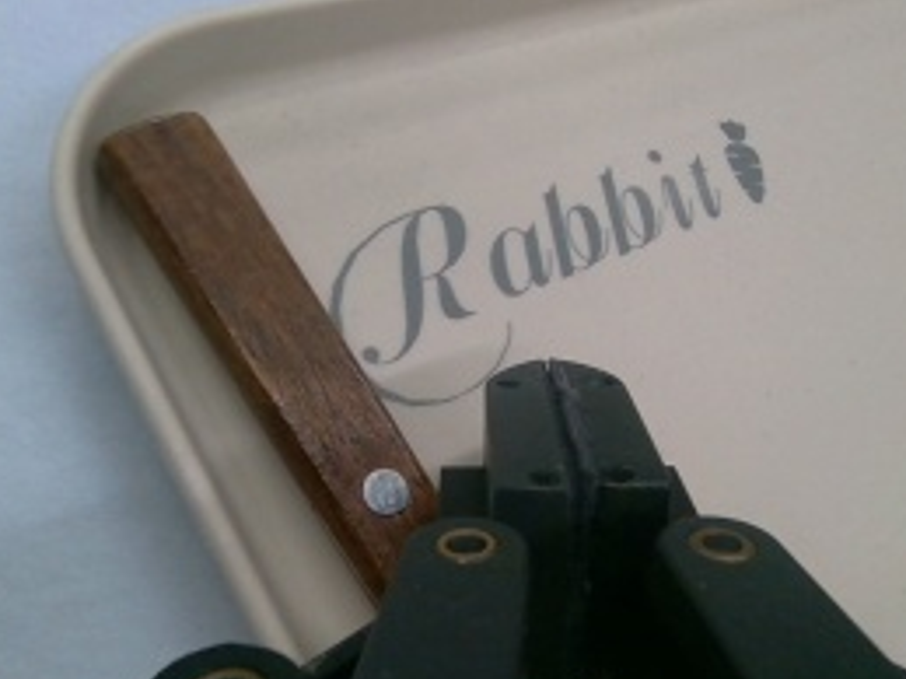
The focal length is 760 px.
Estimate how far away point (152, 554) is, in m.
0.098
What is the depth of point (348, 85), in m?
0.131
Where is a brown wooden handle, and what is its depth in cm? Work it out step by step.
Pixel: (246, 306)
Edges: (231, 373), (325, 312)
Apparent span = √((325 - 231)² + (373 - 312)²) = 112 px
True span ≈ 1.5 cm
Depth = focal length · true span / apparent span = 760 · 1.5 / 112 = 10.2 cm
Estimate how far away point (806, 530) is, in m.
0.126
